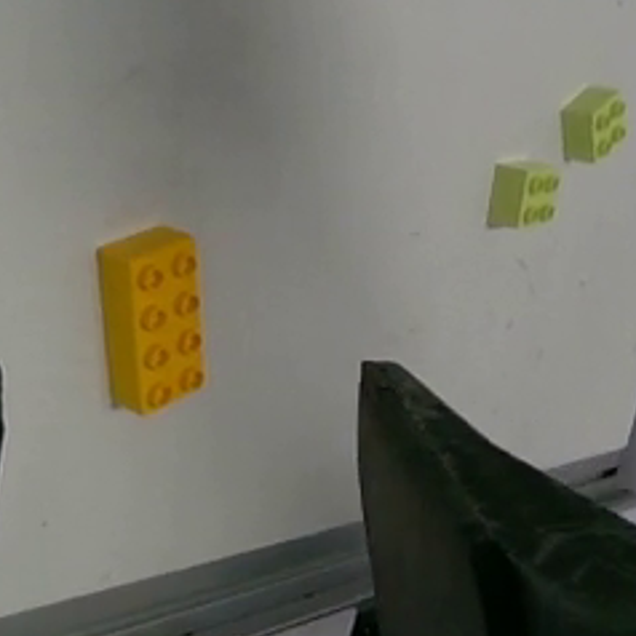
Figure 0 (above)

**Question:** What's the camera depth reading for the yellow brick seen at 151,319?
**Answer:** 14.9 inches.

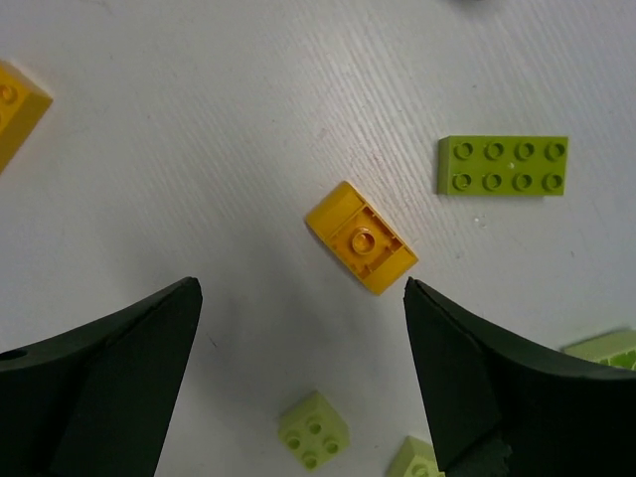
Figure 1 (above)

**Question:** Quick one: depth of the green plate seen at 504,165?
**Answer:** 8.1 inches.

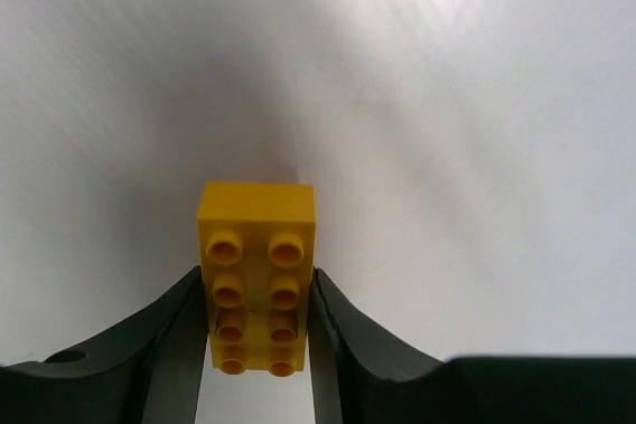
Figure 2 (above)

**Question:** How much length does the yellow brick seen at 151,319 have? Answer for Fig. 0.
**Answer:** 2.6 inches.

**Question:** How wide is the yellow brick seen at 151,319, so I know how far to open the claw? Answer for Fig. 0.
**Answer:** 1.5 inches.

